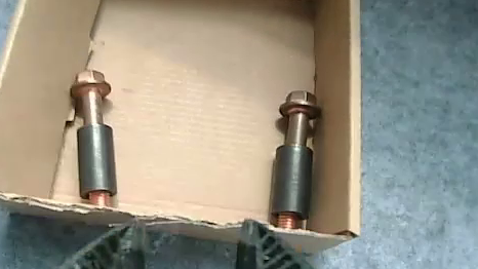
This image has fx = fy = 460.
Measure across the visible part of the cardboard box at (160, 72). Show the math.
True size ≈ 15.3 cm
Opposite edges: (4, 52), (359, 99)
Apparent size = √((359 − 4)² + (99 − 52)²) = 358 px
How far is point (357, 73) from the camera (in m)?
0.20
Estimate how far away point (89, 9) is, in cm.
25.2
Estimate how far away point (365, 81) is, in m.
0.26
